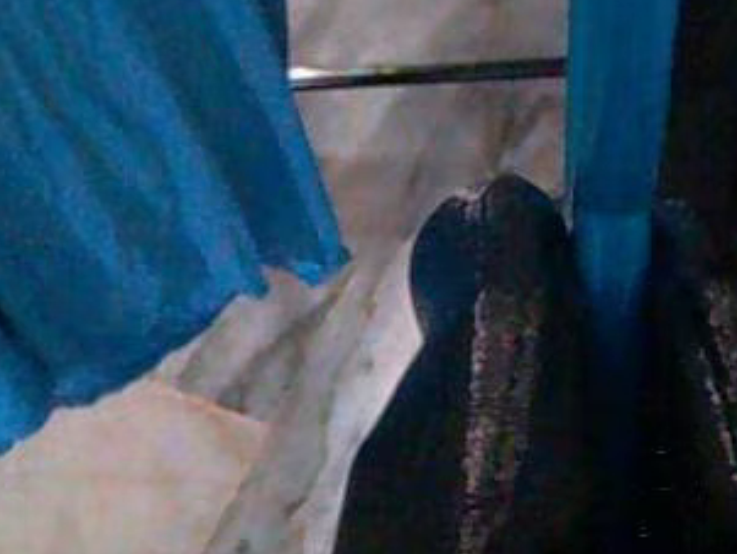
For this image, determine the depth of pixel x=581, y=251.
0.080 meters
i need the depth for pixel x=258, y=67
0.560 meters
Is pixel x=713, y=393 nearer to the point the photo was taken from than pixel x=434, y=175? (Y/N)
Y
